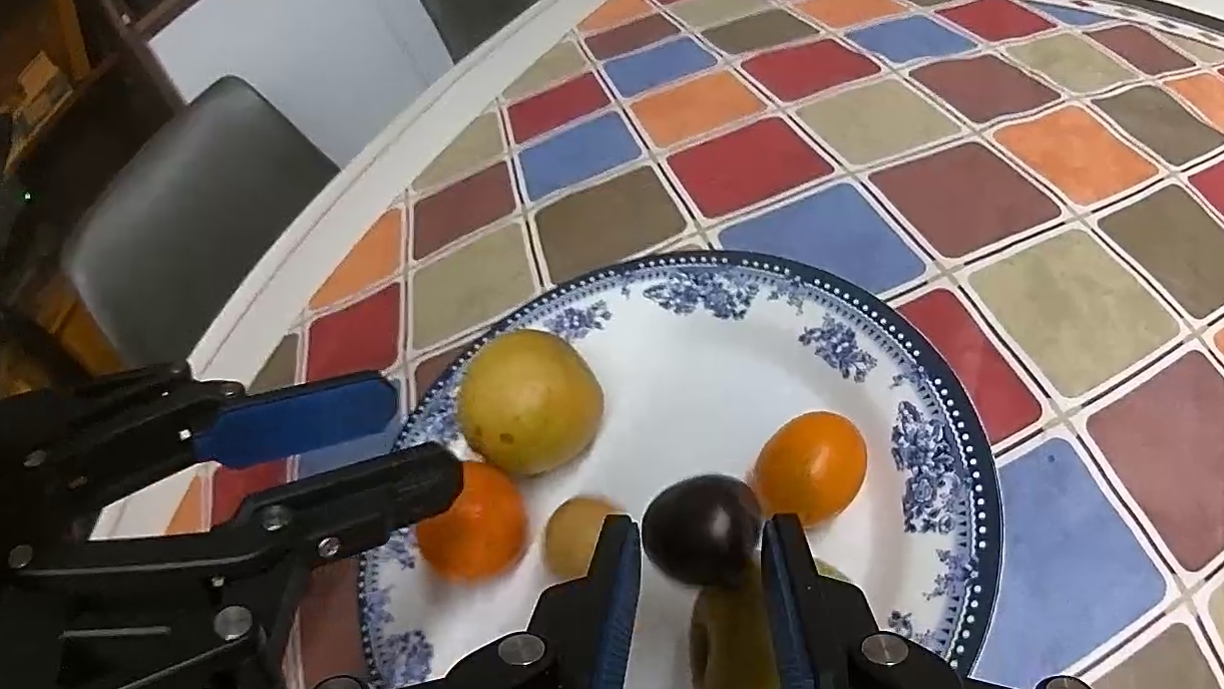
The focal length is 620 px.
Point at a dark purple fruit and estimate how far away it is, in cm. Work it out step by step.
Pixel: (699, 529)
Opposite edges: (642, 523), (758, 535)
Span in the image = √((758 − 642)² + (535 − 523)²) = 117 px
Real span ≈ 2.3 cm
Distance = focal length × real span ÷ span in the image = 620 × 2.3 ÷ 117 = 12.2 cm
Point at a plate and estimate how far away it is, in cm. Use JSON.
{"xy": [704, 348], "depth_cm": 22.7}
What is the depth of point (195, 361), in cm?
33.3
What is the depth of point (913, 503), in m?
0.171
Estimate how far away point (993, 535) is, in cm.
15.3
